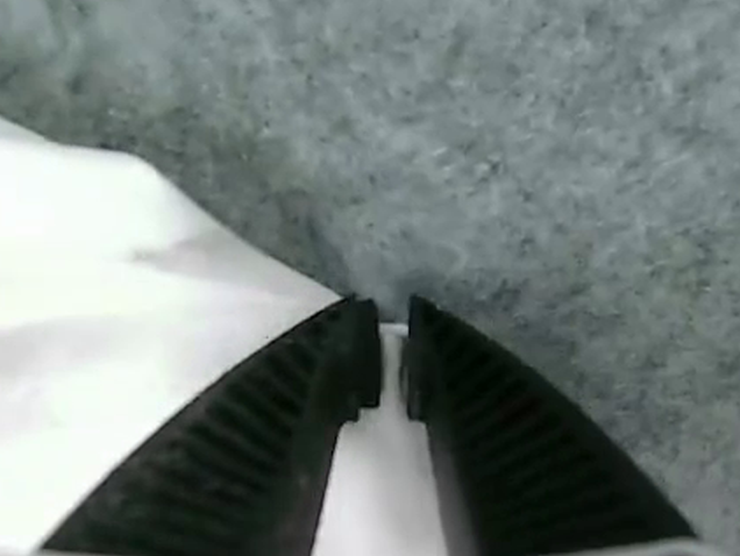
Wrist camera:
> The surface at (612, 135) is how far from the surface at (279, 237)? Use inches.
around 2.1 inches
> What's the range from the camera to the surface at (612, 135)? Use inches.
around 4.6 inches
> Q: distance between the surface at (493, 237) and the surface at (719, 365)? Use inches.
around 1.8 inches
